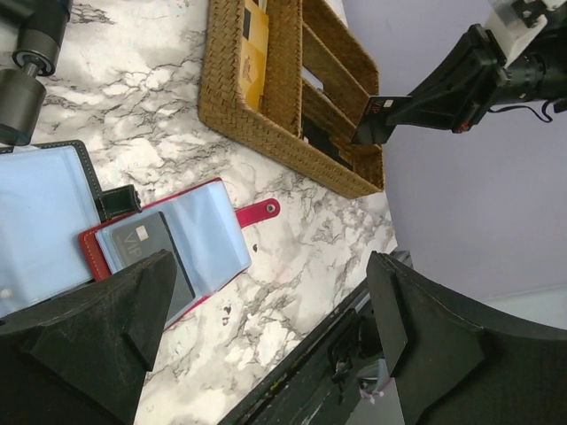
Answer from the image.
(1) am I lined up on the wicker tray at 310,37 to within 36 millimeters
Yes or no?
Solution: No
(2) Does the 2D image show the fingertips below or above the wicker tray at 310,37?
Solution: Below
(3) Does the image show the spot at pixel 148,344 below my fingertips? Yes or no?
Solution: Yes
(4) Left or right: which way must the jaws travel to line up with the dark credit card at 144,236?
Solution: Left
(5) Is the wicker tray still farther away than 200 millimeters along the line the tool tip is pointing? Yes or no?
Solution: Yes
